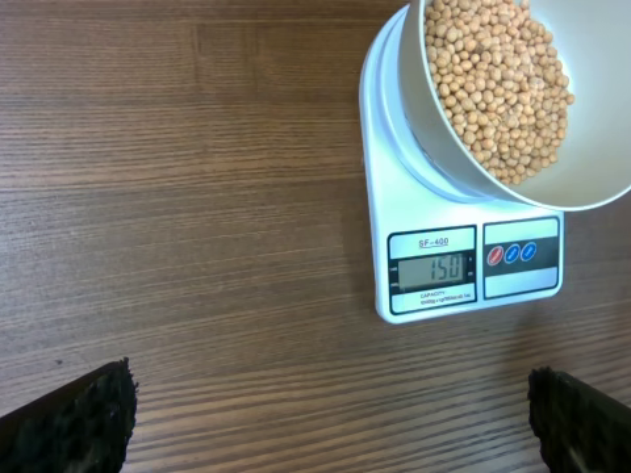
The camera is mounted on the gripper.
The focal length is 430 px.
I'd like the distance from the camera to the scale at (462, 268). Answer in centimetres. 29.0 cm
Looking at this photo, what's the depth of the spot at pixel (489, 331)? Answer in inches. 12.3 in
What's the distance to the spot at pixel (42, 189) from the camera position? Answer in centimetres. 24.8 cm
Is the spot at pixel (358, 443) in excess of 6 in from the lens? yep
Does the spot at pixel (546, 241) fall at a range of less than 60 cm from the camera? yep
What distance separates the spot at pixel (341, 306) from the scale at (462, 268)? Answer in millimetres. 88 mm
